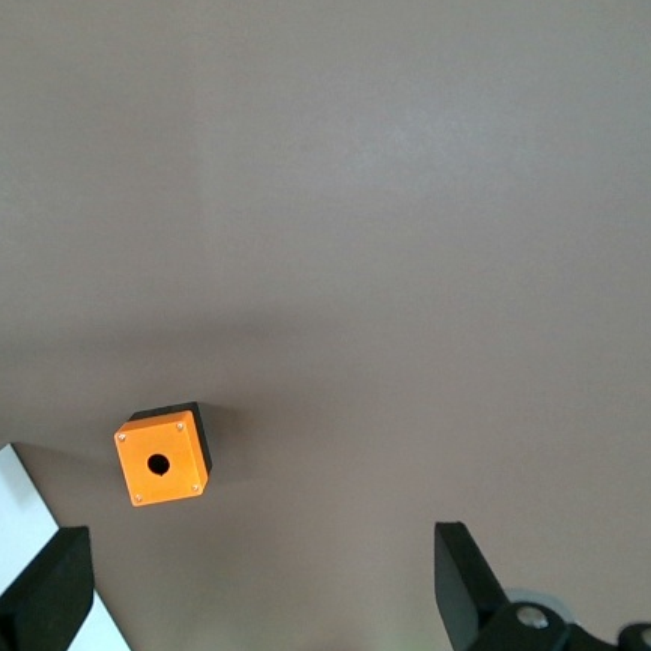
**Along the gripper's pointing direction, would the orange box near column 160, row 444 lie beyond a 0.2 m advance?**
yes

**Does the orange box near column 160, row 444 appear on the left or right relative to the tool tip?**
left

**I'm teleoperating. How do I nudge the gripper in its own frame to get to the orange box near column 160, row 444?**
left 0.122 m, down 0.102 m, forward 0.385 m

